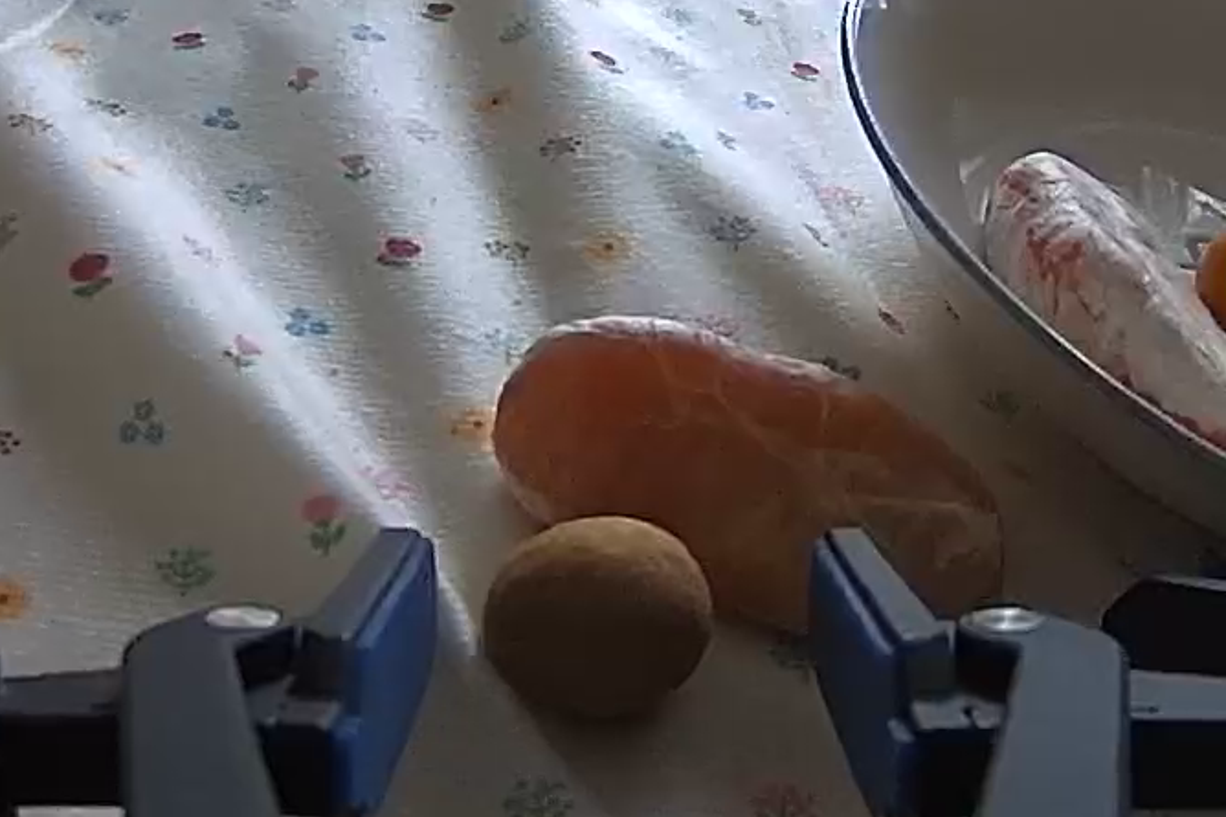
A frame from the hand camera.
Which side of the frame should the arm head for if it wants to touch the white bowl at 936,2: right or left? Right
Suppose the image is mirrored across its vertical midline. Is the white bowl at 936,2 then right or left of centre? Left
